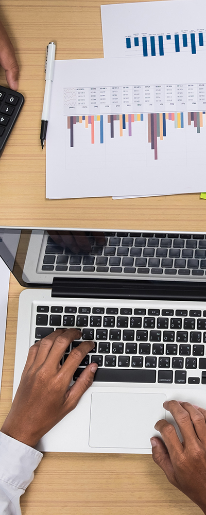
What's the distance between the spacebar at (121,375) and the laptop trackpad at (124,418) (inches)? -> 2.2 in or so.
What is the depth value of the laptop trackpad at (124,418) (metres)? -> I'd say 0.693 m.
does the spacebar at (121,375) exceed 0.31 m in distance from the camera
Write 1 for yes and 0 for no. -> 1
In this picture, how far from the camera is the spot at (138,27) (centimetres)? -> The spot at (138,27) sits about 73.2 cm away.
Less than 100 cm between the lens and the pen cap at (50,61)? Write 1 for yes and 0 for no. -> 1
